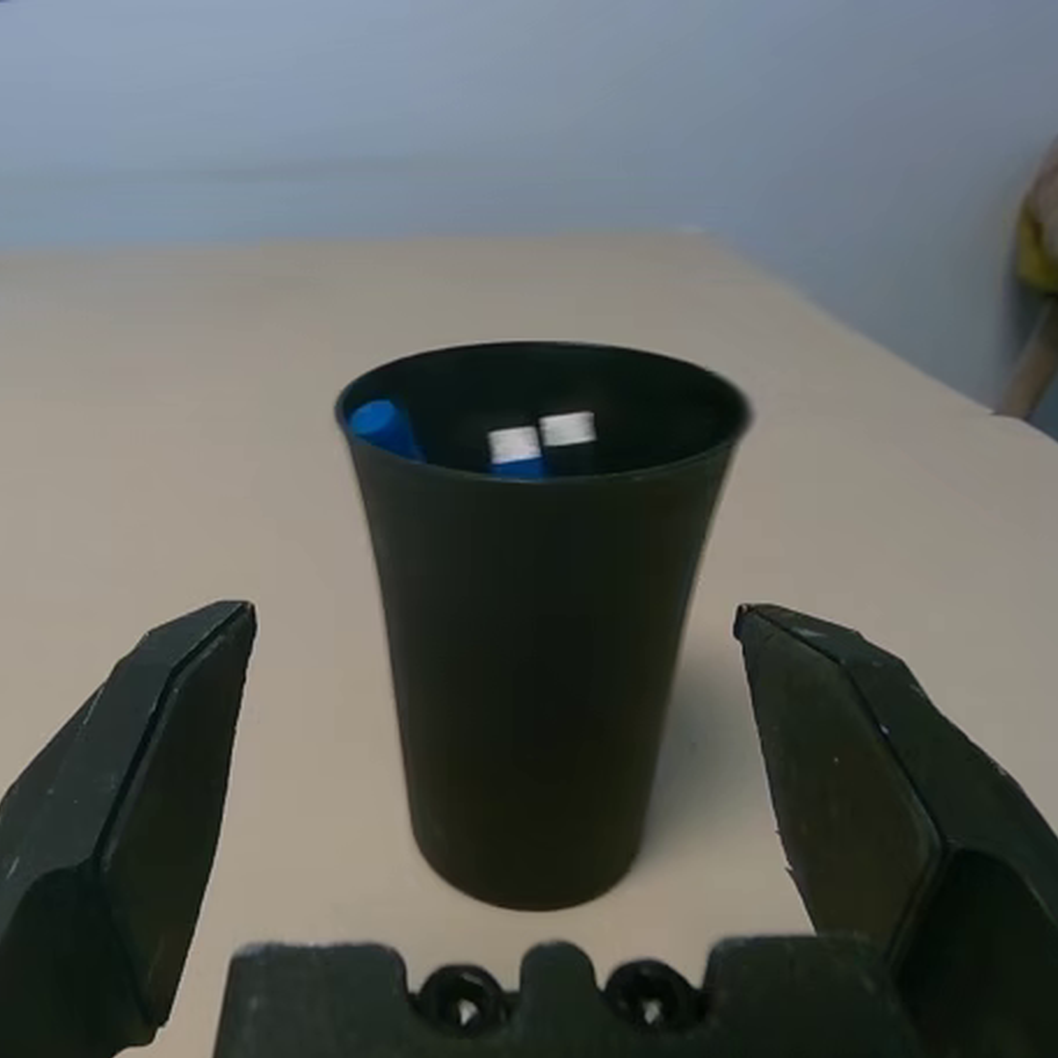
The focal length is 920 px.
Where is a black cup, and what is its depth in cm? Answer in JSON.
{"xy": [544, 616], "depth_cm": 16.8}
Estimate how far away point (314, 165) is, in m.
1.338
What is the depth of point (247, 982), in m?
0.063
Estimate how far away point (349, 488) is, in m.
0.414
